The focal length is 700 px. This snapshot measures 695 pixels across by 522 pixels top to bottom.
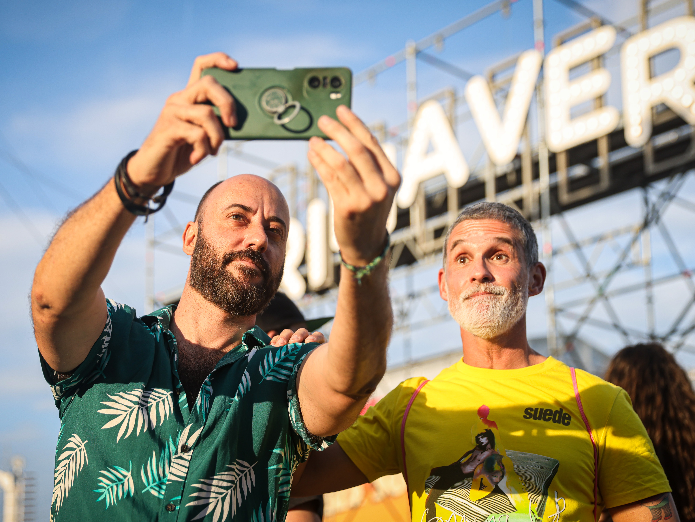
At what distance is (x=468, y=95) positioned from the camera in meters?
12.1

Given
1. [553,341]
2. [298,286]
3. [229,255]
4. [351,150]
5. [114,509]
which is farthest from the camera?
[298,286]

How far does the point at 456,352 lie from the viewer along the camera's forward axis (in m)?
12.6

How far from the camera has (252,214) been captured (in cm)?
216

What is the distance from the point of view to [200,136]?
1409 millimetres

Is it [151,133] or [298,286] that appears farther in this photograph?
[298,286]

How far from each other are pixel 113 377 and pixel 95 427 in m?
0.14

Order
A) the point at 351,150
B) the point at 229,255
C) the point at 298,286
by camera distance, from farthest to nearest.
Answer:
the point at 298,286, the point at 229,255, the point at 351,150

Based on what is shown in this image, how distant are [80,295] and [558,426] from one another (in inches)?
60.3

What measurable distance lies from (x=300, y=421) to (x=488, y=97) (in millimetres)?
10837

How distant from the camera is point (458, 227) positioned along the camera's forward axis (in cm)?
271

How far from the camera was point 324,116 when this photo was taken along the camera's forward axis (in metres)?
1.43

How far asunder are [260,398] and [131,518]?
436mm

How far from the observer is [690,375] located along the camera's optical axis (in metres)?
11.7

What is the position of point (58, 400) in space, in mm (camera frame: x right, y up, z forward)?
(-806, -390, 1971)

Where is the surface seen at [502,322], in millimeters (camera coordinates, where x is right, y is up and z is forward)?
(547, -218, 2480)

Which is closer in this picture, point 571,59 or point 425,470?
point 425,470

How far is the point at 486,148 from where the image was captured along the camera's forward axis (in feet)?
38.4

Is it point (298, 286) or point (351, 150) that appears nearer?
point (351, 150)

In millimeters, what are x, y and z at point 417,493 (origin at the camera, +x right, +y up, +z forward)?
(230, -761, 2297)

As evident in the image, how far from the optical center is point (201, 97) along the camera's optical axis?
57.1 inches

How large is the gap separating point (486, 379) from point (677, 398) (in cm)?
116

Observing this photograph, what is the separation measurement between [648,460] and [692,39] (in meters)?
8.79
